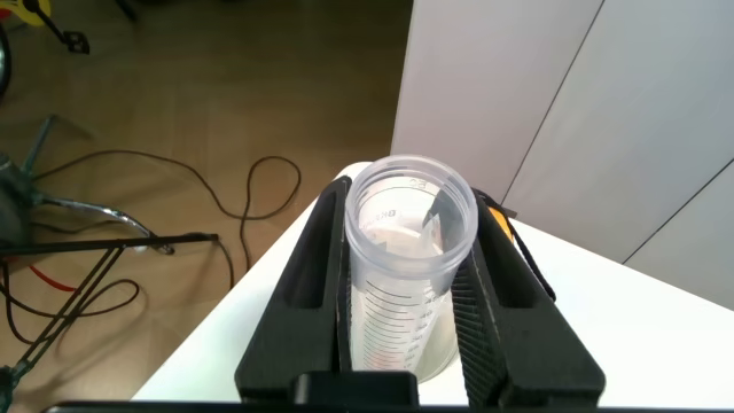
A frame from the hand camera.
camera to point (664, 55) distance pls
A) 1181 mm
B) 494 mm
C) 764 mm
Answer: C
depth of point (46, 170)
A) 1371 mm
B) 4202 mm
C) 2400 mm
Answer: A
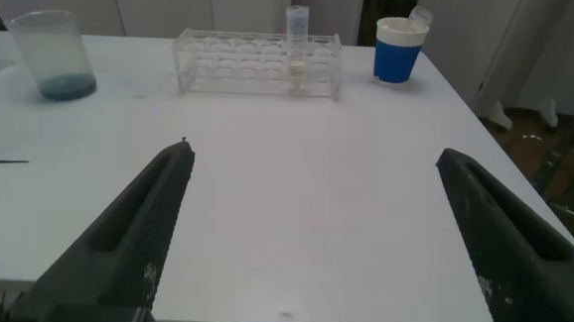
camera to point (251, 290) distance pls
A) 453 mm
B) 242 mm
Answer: B
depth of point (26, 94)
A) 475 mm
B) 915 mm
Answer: A
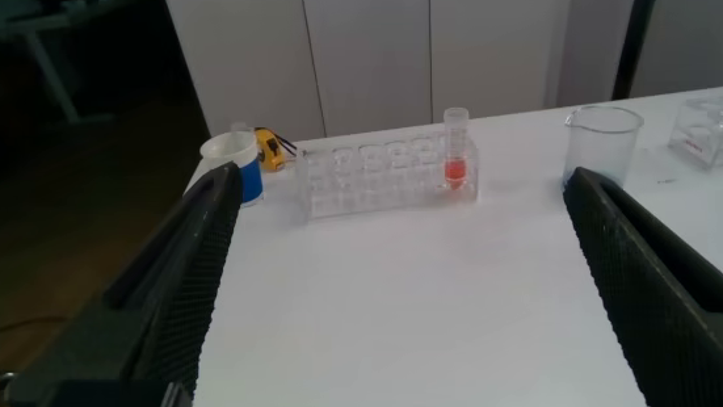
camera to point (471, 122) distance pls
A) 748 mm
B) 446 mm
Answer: A
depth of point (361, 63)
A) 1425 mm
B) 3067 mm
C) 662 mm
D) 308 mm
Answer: A
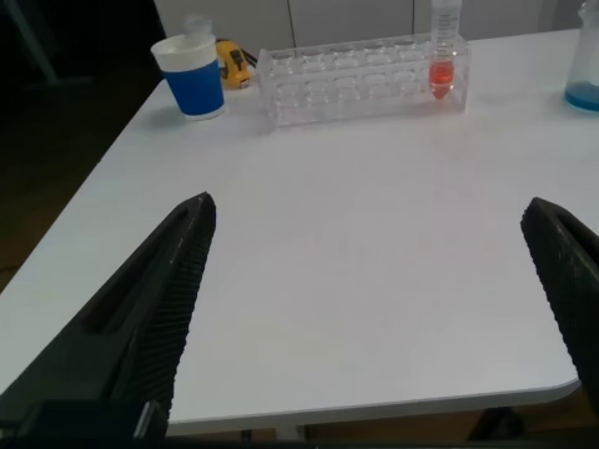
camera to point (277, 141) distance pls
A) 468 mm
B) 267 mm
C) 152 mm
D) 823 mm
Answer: A
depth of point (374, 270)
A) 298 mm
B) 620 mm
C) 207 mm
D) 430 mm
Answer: A
